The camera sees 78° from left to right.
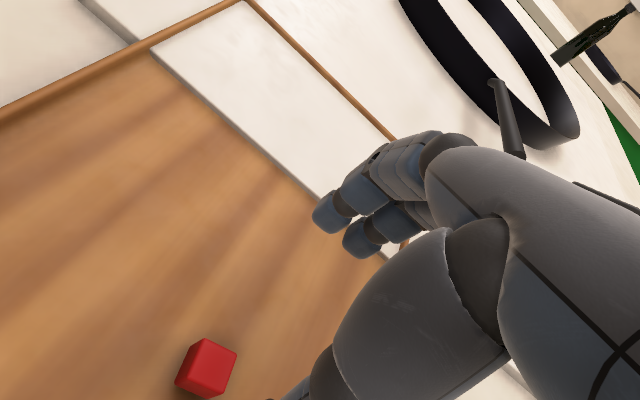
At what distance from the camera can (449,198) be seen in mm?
89

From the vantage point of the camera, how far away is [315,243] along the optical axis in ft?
1.046

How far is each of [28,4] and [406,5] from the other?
0.612m

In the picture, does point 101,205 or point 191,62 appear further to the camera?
point 191,62

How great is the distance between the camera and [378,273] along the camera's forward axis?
82 millimetres

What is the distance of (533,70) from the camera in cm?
110.4

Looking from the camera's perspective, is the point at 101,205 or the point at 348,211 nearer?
the point at 348,211

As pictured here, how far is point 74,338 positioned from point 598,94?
3139 millimetres

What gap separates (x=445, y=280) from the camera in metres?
0.069

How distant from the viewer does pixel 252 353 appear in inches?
9.54

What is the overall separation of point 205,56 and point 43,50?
11.6cm

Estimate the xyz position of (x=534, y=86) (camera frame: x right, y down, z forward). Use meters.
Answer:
(0.589, -0.312, 1.095)

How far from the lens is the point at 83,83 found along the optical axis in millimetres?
255

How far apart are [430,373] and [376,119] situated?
1.327 ft

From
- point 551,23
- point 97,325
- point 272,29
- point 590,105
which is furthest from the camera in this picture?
point 551,23

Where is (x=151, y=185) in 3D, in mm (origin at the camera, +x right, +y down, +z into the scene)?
(-108, -9, 255)

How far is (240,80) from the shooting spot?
349 millimetres

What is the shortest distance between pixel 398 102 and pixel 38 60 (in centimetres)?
39.3

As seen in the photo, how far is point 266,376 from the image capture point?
0.241m

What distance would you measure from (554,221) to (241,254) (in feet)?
0.757

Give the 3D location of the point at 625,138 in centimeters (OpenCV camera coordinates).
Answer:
(206.5, -41.6, 269.4)

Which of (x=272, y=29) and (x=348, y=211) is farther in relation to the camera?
(x=272, y=29)

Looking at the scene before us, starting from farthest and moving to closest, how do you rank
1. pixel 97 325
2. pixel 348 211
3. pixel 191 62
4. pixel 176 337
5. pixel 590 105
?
pixel 590 105
pixel 191 62
pixel 176 337
pixel 97 325
pixel 348 211
